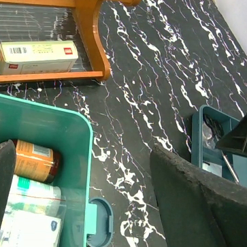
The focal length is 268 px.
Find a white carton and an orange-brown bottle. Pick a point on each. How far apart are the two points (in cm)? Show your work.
White carton: at (38, 56), depth ≈ 38.6 cm
Orange-brown bottle: at (31, 160), depth ≈ 32.2 cm
Difference in the image plane ≈ 14.0 cm
Depth difference = 38.6 − 32.2 = 6.4 cm
Straight-line distance = √(difference in the image plane² + depth difference²) = √(14.0² + 6.4²) = 15.4 cm
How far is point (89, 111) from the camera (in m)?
0.45
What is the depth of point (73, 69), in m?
0.47
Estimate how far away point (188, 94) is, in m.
0.56
